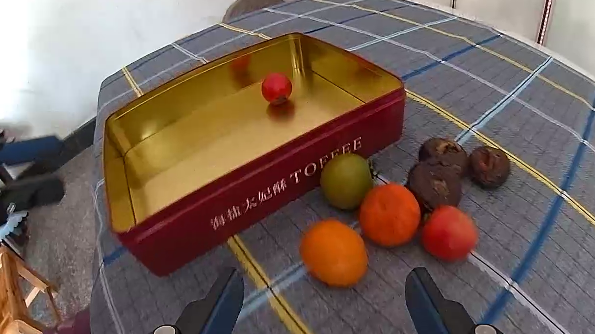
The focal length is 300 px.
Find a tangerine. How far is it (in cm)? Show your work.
Pixel: (332, 249)
Edges: (306, 231), (362, 275)
Span in pixels = sqrt((362 - 306)^2 + (275 - 231)^2) = 71 px
Physical span ≈ 3.9 cm
Depth = focal length * physical span / span in pixels = 300 * 3.9 / 71 = 16.5 cm
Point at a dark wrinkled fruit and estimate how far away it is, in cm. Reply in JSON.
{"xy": [490, 167], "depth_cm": 19.6}
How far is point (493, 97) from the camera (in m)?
0.285
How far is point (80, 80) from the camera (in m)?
1.187
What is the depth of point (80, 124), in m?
1.337
